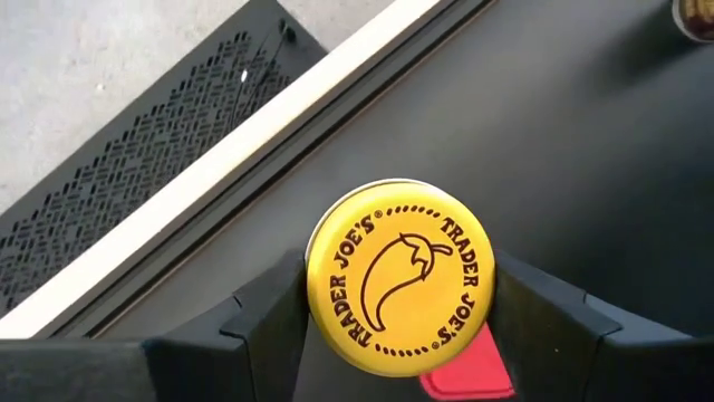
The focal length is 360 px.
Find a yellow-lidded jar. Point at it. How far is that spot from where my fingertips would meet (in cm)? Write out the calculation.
Where the fingertips would meet: at (393, 267), depth ≈ 11.0 cm
Yellow-lidded jar: at (398, 277), depth ≈ 8.8 cm
Forward = object depth − fingertip depth = 8.8 − 11.0 = -2.2 cm
Right of the fingertips ≈ -0.1 cm
Down from the fingertips ≈ -0.1 cm
Straight-line distance = √(forward² + right² + down²) = √((-2.2)² + (-0.1)² + (-0.1)²) = 2.2 cm
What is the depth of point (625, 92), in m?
0.27
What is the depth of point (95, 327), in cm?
22.2
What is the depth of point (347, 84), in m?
0.24
